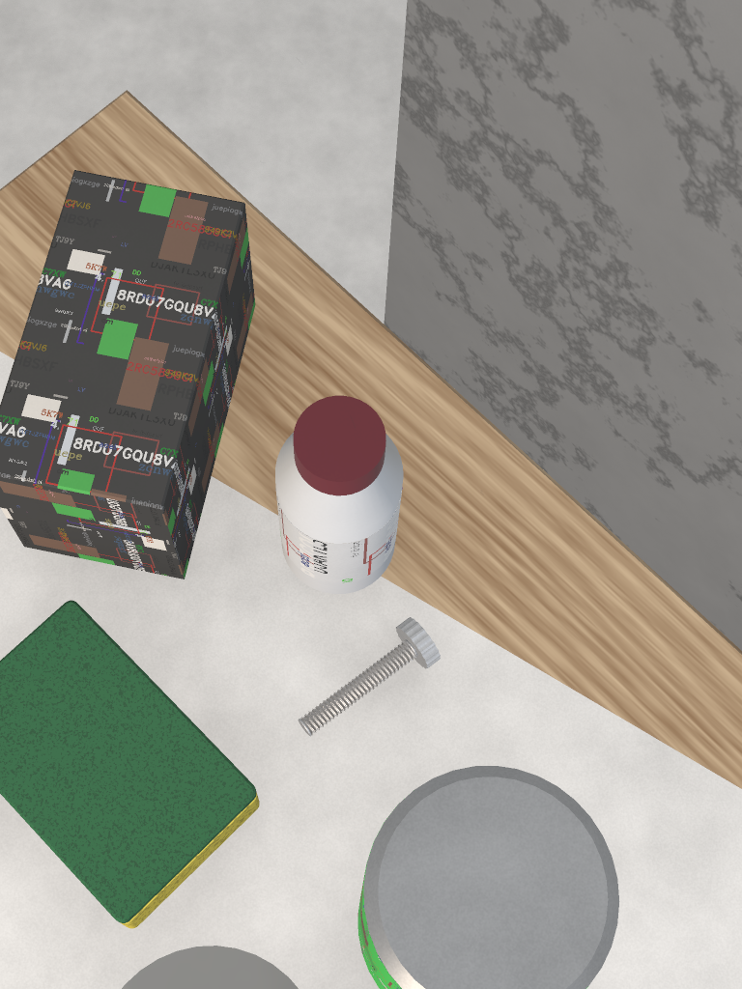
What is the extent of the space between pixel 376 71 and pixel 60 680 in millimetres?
1291

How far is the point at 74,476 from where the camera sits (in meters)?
0.508

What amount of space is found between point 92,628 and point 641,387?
484mm

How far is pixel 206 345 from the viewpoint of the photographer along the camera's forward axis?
1.726 feet

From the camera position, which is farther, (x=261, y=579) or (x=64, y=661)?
(x=261, y=579)

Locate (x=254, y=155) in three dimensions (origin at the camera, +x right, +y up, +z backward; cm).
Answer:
(-12.7, 36.9, -166.2)

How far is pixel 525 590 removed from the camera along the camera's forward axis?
58.3 cm

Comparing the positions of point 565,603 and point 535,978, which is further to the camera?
point 565,603

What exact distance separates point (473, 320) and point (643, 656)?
510 millimetres

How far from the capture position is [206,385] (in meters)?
0.542

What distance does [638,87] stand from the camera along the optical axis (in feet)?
2.356

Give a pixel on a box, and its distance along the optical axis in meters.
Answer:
[126,374], 0.521 meters

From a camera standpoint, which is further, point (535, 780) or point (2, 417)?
point (2, 417)

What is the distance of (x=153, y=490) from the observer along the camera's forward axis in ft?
1.662

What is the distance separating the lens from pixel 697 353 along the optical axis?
2.795ft

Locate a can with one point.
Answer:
(488,888)

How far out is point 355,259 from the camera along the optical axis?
1.622 m

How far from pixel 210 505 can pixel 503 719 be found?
13.9cm

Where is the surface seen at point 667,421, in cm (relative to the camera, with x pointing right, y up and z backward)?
(18.2, 4.5, -93.8)
